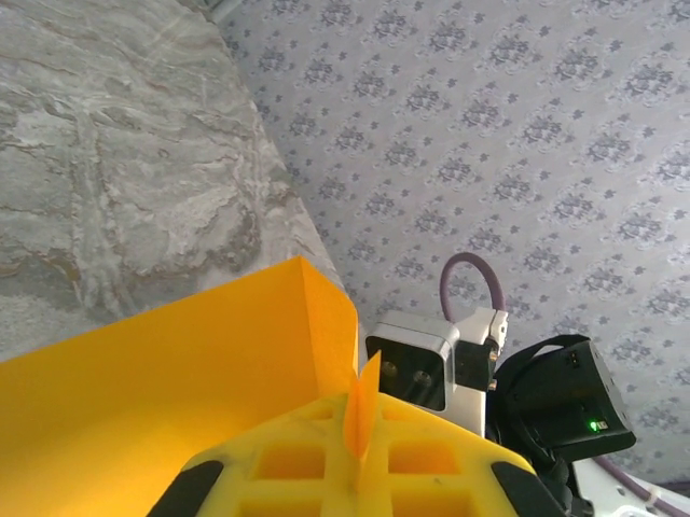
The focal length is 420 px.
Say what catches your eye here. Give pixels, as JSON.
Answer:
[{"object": "folded orange paper", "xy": [162, 397]}]

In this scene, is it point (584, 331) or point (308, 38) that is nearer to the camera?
point (584, 331)

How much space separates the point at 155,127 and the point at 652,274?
61.5cm

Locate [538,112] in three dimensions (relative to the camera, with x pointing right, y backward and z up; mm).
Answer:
(254, -566, 198)

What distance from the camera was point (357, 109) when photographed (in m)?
0.665

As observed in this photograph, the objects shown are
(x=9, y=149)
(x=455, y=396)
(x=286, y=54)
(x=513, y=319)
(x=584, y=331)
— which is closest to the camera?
(x=455, y=396)

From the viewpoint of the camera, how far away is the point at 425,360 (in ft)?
0.629

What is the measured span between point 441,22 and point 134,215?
0.481 meters

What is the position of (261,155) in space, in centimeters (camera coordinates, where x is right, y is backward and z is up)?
(-13.1, -62.5, 15.3)

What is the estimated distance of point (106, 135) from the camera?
1.331 ft

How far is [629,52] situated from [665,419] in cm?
44.6

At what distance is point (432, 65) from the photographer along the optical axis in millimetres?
607

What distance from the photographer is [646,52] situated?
1.561ft

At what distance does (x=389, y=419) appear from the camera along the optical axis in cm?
7.8

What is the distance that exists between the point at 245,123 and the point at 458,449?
62.0cm

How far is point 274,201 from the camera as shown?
613 millimetres

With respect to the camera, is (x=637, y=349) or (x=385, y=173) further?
(x=385, y=173)

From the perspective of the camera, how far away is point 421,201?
66.6 centimetres
